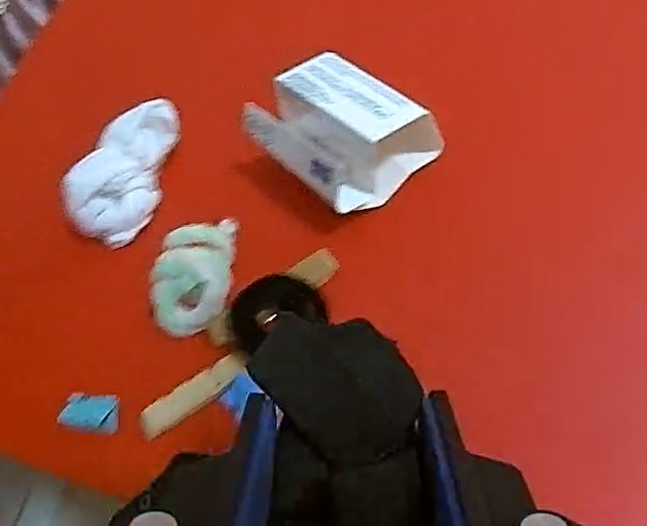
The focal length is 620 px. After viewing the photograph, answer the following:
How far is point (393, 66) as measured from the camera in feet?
1.044

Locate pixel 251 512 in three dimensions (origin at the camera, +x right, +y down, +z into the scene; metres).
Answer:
(-0.011, 0.037, 0.086)

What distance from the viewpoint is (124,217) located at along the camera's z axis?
29.4 cm

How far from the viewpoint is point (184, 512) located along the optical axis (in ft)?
0.273

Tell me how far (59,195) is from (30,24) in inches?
10.55

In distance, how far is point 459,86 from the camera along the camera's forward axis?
0.300 m

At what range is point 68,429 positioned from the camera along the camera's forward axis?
10.16 inches

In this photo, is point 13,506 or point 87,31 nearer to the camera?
point 87,31

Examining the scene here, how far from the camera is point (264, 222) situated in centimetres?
28.7

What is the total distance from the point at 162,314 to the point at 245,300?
4.2cm

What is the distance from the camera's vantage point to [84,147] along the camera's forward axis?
350 millimetres

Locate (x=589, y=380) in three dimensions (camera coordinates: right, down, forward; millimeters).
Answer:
(99, 44, 214)

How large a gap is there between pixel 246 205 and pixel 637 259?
0.590 ft

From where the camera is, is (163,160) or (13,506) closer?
(163,160)

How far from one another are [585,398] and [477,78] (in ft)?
0.559

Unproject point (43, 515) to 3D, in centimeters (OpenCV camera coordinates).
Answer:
(-36.1, 32.3, 69.0)

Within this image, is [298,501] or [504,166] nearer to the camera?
[298,501]

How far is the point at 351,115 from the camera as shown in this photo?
0.824 feet

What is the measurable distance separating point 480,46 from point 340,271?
150 millimetres

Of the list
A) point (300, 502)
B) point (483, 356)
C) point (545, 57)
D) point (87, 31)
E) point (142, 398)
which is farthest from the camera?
point (87, 31)

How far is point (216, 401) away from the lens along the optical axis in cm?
24.8

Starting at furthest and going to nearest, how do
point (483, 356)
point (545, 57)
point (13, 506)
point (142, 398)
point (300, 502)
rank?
1. point (13, 506)
2. point (545, 57)
3. point (142, 398)
4. point (483, 356)
5. point (300, 502)

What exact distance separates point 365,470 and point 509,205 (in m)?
0.180
